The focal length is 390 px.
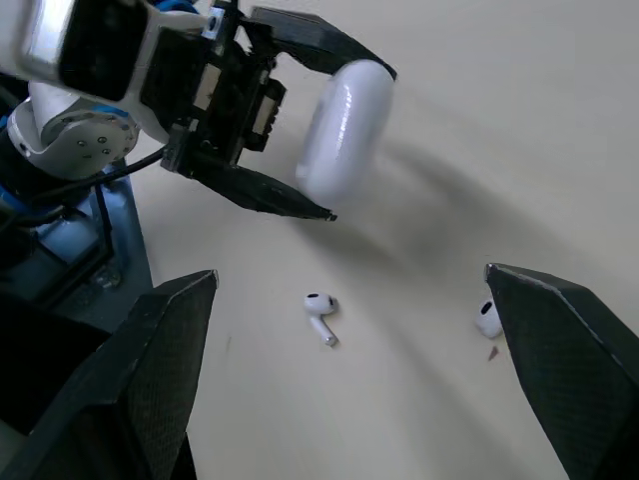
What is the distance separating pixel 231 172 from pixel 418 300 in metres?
0.114

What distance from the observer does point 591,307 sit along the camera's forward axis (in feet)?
0.232

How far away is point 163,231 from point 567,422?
328 millimetres

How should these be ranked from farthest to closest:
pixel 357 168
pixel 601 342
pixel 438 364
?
pixel 438 364 → pixel 357 168 → pixel 601 342

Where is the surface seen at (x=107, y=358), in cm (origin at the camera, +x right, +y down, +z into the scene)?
(-3.4, 1.9, 6.2)

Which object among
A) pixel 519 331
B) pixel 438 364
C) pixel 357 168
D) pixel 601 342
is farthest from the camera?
pixel 438 364

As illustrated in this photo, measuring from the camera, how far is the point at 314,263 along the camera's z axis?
0.247 meters

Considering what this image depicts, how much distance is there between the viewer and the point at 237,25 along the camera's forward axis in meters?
0.178

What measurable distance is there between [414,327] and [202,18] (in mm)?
187

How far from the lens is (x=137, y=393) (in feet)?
0.194

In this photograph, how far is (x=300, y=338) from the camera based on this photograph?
224mm

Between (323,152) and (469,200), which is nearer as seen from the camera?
(323,152)

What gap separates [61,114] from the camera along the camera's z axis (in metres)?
0.230

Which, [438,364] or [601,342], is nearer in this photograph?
[601,342]

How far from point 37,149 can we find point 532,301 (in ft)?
0.940

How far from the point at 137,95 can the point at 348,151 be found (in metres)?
0.103

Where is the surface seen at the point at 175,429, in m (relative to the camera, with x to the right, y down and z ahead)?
(-0.028, 0.036, 0.074)

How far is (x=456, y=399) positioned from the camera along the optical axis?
171 millimetres

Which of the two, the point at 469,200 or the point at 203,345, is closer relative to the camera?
the point at 203,345

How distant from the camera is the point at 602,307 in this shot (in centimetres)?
7.1

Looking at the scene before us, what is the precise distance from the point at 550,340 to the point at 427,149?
196mm

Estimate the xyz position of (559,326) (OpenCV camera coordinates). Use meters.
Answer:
(0.045, 0.016, 0.073)

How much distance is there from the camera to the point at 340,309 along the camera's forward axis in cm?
22.2
